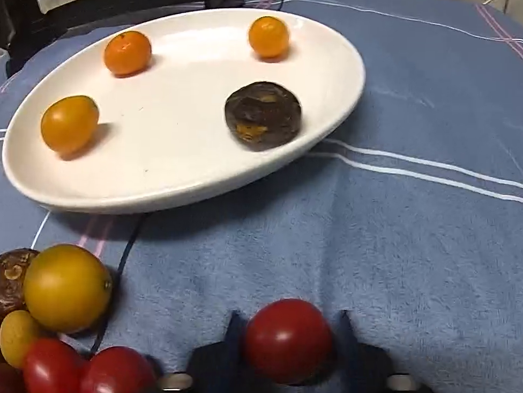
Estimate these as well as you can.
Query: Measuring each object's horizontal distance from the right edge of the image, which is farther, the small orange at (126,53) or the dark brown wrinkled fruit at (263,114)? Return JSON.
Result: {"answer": "the small orange"}
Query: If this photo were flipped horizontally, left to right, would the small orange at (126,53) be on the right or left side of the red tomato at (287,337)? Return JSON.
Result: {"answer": "right"}
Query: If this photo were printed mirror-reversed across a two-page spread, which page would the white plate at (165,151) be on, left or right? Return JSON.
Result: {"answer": "right"}
